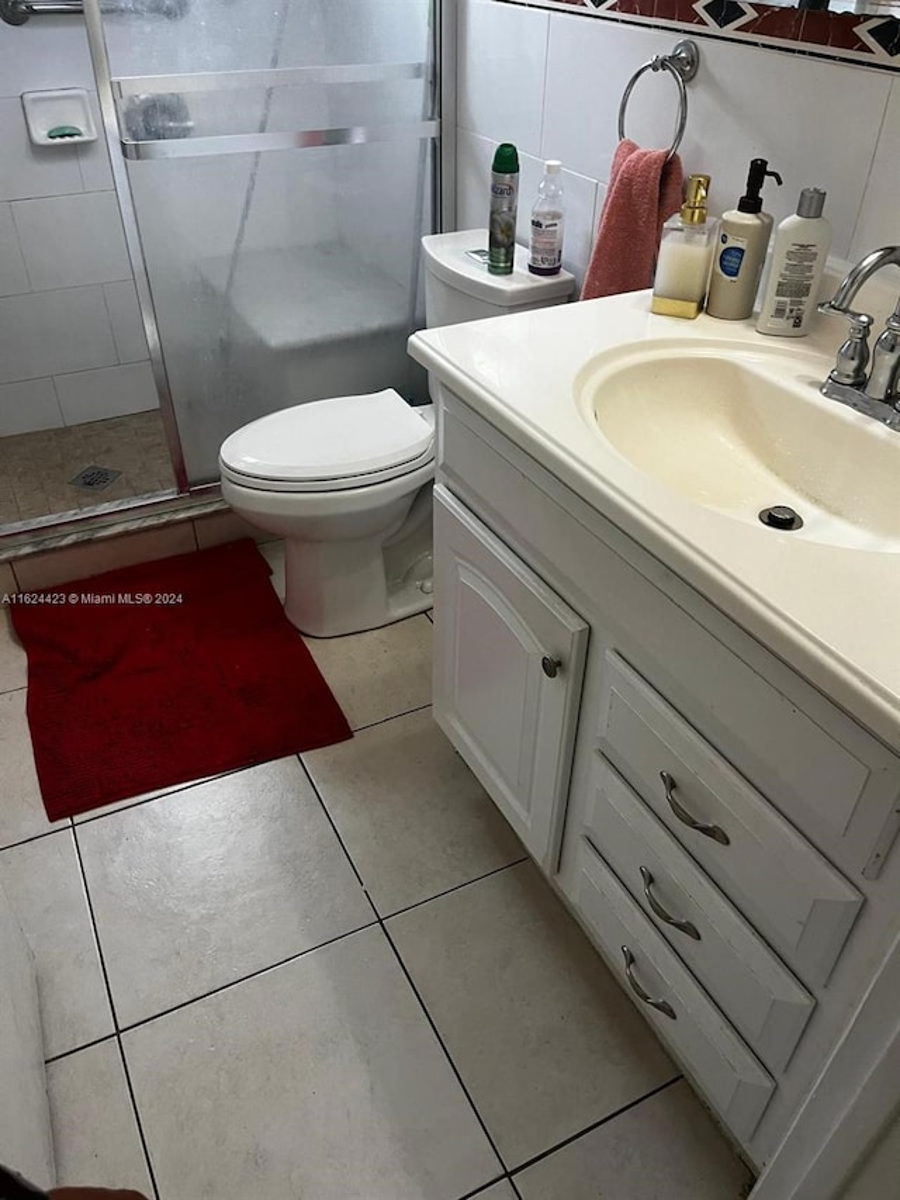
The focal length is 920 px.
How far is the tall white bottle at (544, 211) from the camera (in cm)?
167.6
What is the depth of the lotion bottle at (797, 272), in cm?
116.0
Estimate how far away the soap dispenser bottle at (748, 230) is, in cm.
121.5
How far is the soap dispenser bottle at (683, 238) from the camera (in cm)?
125.3
